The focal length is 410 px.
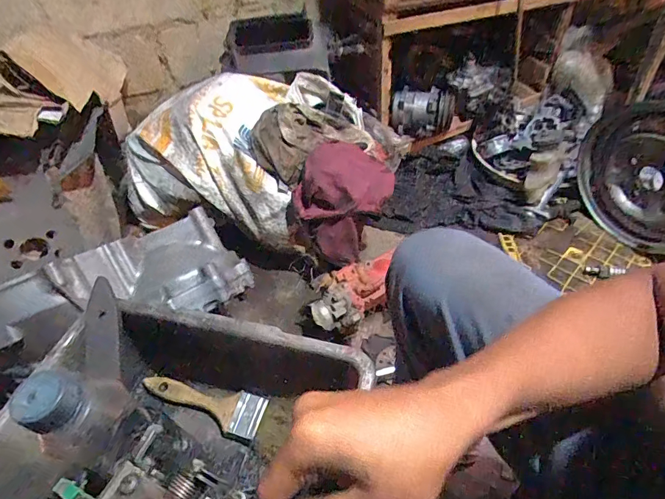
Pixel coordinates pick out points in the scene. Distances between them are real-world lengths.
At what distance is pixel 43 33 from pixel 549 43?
1465 millimetres

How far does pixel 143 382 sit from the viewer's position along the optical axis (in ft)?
1.571

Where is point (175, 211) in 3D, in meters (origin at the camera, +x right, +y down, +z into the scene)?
(-0.382, -0.091, 1.004)

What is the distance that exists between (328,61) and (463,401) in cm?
107.1

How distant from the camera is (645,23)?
1.285 m

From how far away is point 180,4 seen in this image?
1126 millimetres

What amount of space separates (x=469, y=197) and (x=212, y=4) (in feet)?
2.935

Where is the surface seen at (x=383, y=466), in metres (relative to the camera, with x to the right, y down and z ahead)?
(0.026, 0.111, 0.212)

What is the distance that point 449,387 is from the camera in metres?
0.251

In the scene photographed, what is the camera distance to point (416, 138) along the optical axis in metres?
1.287

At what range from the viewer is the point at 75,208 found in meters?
1.007

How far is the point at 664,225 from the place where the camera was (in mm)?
964

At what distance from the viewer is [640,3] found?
1379mm

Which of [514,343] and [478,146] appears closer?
[514,343]

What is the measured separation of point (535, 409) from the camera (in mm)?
277

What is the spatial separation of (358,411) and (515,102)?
1309mm

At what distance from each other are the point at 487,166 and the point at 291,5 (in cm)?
72.4

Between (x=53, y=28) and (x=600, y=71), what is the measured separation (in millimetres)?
1589

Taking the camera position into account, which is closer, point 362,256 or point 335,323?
point 335,323

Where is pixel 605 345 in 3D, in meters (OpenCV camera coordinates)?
(0.199, 0.070, 0.302)

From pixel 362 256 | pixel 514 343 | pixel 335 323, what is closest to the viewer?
pixel 514 343

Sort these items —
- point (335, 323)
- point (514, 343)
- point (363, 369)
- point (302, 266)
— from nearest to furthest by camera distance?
point (514, 343)
point (363, 369)
point (335, 323)
point (302, 266)
